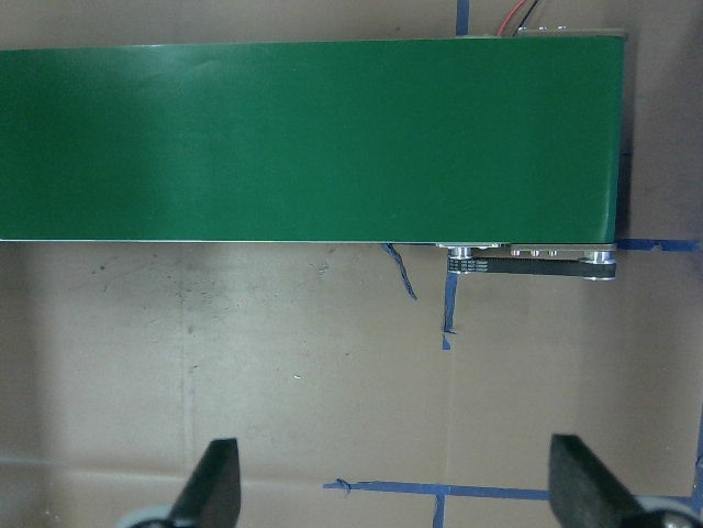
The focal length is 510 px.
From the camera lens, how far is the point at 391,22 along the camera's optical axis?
440 mm

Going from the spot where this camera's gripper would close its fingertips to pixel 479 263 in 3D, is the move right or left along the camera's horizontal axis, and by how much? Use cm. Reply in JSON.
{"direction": "right", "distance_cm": 8.9}

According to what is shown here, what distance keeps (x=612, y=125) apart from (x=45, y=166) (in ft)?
1.44

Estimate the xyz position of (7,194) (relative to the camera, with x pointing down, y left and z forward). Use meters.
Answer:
(-0.057, 0.282, 0.414)

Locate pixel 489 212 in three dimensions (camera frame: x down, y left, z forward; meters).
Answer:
(-0.039, -0.102, 0.386)

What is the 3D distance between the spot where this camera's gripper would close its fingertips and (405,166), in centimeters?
26.4

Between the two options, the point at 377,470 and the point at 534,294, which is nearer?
the point at 534,294

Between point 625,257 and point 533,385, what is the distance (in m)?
0.14

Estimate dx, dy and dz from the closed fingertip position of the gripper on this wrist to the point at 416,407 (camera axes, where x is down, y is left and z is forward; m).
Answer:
(0.077, -0.048, 0.321)

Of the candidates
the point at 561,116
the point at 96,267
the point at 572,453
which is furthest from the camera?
the point at 96,267

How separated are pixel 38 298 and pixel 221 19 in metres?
0.32

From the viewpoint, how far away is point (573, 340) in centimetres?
46.4

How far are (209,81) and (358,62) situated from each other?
115 mm

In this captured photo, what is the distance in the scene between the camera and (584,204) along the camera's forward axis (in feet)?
1.25

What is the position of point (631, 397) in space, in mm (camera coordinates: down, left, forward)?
(122, -253, 466)

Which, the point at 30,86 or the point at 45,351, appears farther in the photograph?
the point at 45,351

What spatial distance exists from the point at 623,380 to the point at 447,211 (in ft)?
0.79

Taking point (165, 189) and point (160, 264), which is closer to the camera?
point (165, 189)

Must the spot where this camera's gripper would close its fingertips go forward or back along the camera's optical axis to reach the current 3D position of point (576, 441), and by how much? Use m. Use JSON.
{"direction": "back", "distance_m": 0.022}

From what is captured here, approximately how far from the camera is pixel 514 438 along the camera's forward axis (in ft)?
1.57

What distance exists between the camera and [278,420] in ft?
1.62

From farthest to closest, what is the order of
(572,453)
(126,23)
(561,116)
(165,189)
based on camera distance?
(126,23) → (165,189) → (561,116) → (572,453)

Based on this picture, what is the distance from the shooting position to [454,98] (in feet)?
1.24

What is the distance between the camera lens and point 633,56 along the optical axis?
0.43 meters

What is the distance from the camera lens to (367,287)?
471 millimetres

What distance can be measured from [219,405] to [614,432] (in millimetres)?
373

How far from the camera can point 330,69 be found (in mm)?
382
